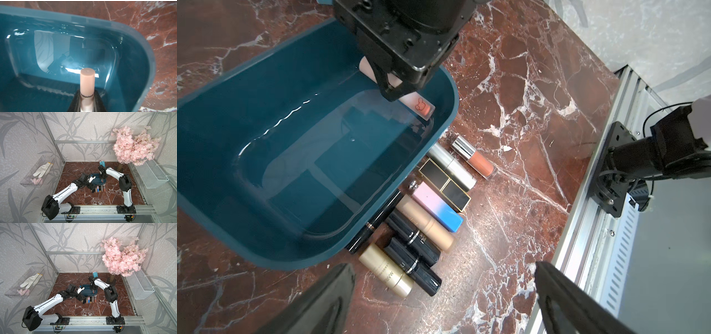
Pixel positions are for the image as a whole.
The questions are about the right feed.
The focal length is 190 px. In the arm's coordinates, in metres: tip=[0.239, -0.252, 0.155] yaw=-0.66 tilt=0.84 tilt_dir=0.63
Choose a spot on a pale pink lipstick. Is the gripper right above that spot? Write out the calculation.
Pale pink lipstick: at (421, 107)
Spot straight below the gripper: (408, 251)
Offset right in the picture ≈ 0.005 m
Offset up in the picture ≈ 0.165 m
Picture right, in the arm's axes = (cos(yaw), sin(yaw)) = (cos(-0.66), sin(-0.66)) = (0.790, -0.613)
Picture up, in the arm's axes = (-sin(yaw), cos(yaw)) = (0.613, 0.790)
Move = offset right × picture right + offset up × picture up = 0.005 × (0.790, -0.613) + 0.165 × (0.613, 0.790) = (0.105, 0.127) m
New position = tip + move = (0.239, -0.252) + (0.105, 0.127) = (0.344, -0.125) m
Distance to move = √(0.105² + 0.127²) = 0.165 m
Lined up (within 0.02 m)? 0.165 ≥ 0.02, so no
